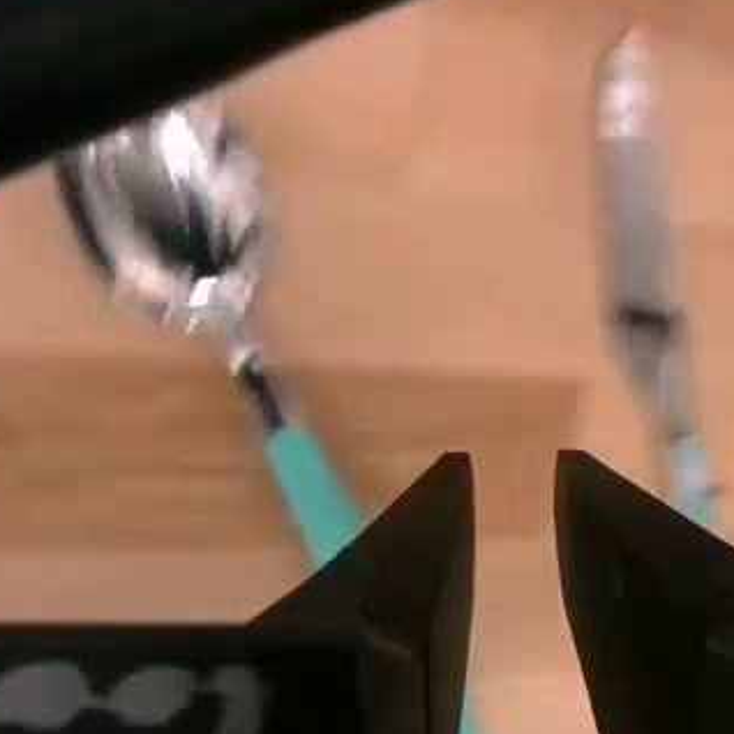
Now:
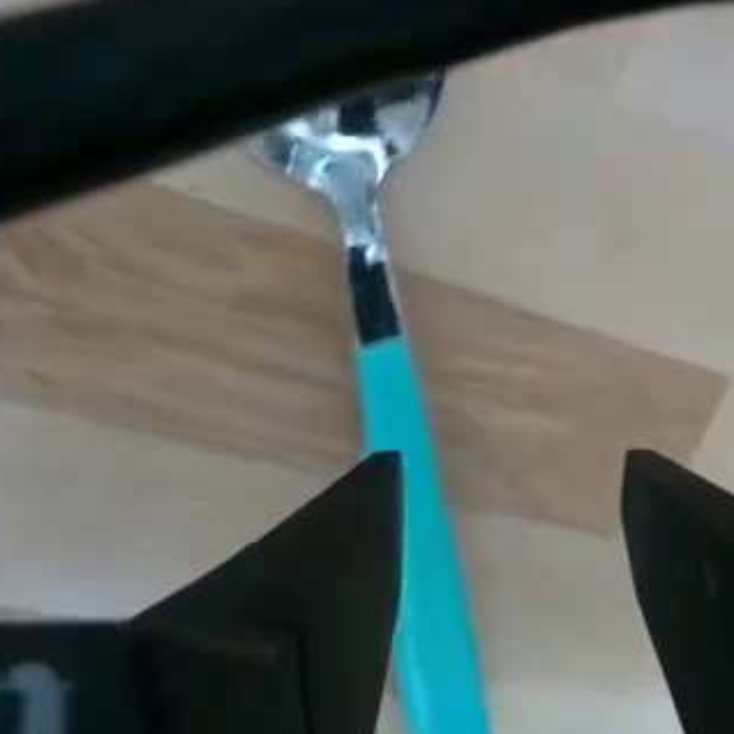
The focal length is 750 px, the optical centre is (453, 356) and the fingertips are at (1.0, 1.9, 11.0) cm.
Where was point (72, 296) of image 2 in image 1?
[30, 459]
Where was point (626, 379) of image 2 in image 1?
[492, 405]
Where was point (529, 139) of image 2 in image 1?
[354, 242]
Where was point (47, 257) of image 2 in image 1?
[3, 433]
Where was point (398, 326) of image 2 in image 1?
[289, 414]
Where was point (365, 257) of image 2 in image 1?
[253, 367]
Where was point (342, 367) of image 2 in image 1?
[255, 457]
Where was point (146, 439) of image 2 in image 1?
[117, 554]
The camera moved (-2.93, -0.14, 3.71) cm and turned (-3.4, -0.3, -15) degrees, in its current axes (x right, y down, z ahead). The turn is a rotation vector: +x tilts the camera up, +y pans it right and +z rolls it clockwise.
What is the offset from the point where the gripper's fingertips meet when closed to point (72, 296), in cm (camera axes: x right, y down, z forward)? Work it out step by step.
Same point in image 1: (30, 459)
Lens distortion: too large to triangulate
Depth: about 13.8 cm
Right of the camera = (x - centre x) * depth / focal length = (72 - 453) * 13.8 / 750 = -7.0 cm
Down from the camera = (y - centre y) * depth / focal length = (296 - 356) * 13.8 / 750 = -1.1 cm
From the fingertips = (right, down, depth) - fingertips = (-7.0, -1.1, 13.8) - (1.0, 1.9, 11.0) = (-8.0, -3.0, 2.8) cm
If I closed now, would that point be between the fingertips? no
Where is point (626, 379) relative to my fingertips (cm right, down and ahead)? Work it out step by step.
Same point in image 1: (492, 405)
Lens distortion: small
With the camera's turn undone = (492, 405) rotated by (3.4, 0.3, 15) degrees = (488, 370)
Shift in x = 488 - 626 = -138 px
Pixels from centre = 488 - 453 = 35 px
Depth = (focal length * move right - pixels from centre * move ahead) / shift = (750 * (-2.93) - 35 * 3.71) / (-138) = (-2197.5 - 129.85) / (-138) = -2327.35 / (-138) = 16.9 cm
Right of the camera = (x - centre x) * depth / focal length = (626 - 453) * 16.9 / 750 = 3.9 cm
Down from the camera = (y - centre y) * depth / focal length = (379 - 356) * 16.9 / 750 = 0.5 cm
From the fingertips = (right, down, depth) - fingertips = (3.9, 0.5, 16.9) - (1.0, 1.9, 11.0) = (2.9, -1.4, 5.9) cm
If I closed now, would that point be between the fingertips? no
